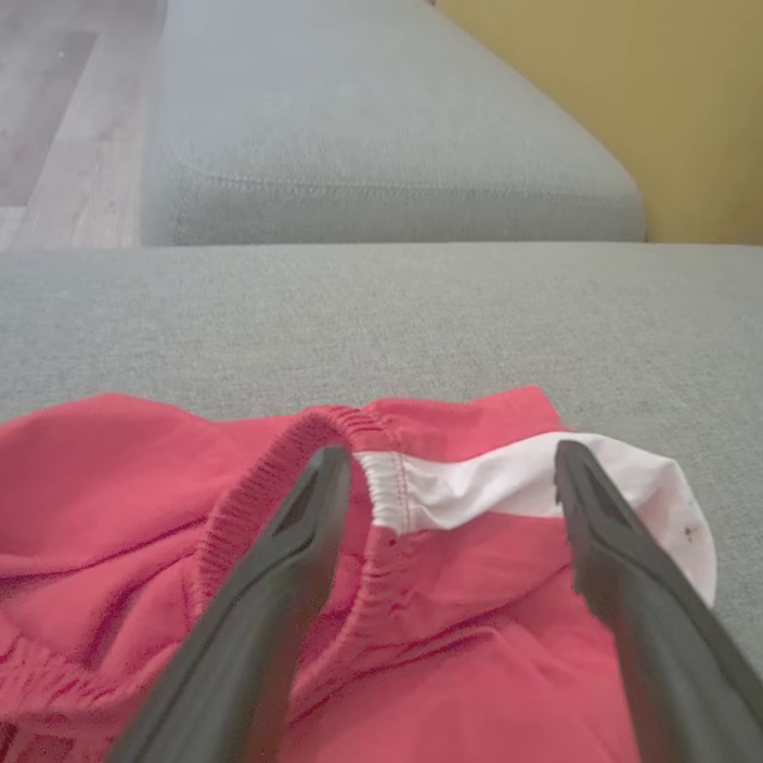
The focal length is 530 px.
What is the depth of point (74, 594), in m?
0.13
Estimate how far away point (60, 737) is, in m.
0.12
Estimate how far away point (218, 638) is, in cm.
6.5
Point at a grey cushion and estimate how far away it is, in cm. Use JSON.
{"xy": [349, 128], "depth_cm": 54.0}
